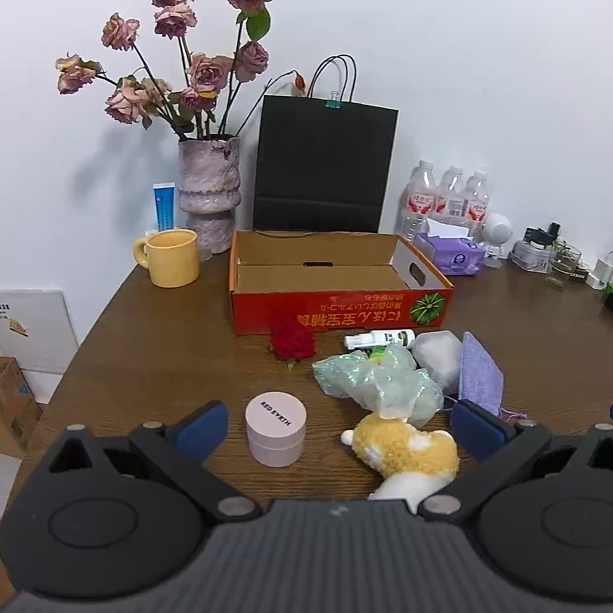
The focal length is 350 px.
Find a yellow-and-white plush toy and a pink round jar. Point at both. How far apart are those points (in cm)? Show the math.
Yellow-and-white plush toy: at (415, 462), depth ≈ 27.6 cm
Pink round jar: at (274, 416), depth ≈ 30.4 cm
Gap across the image ≈ 12.8 cm
Depth gap = 30.4 - 27.6 = 2.8 cm
Straight-line distance = √(gap across the image² + depth gap²) = √(12.8² + 2.8²) = 13.1 cm
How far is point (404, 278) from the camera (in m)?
0.671
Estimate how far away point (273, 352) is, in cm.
45.6
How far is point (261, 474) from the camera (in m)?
0.304
